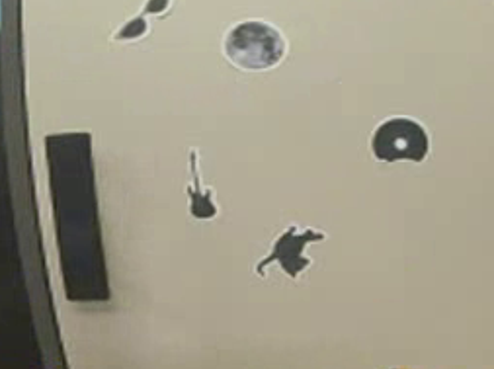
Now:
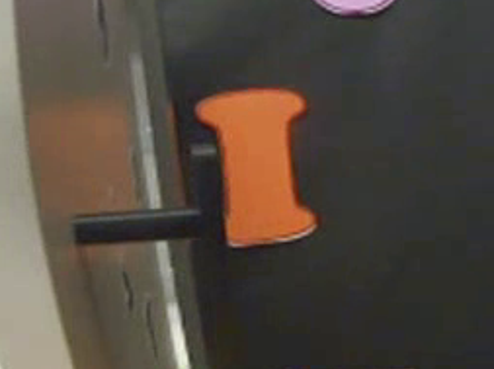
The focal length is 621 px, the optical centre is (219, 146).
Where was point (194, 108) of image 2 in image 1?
hidden
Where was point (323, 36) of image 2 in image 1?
hidden
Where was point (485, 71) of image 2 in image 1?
out of view
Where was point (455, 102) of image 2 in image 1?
out of view
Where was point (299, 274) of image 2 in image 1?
hidden
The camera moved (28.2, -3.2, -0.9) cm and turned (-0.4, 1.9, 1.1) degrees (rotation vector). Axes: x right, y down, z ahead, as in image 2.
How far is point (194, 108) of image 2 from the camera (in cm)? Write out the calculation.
Same point in image 1: hidden, so can't triangulate
Depth ≈ 105.4 cm
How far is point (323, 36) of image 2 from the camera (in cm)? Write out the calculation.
Same point in image 1: hidden, so can't triangulate
Depth ≈ 106.5 cm
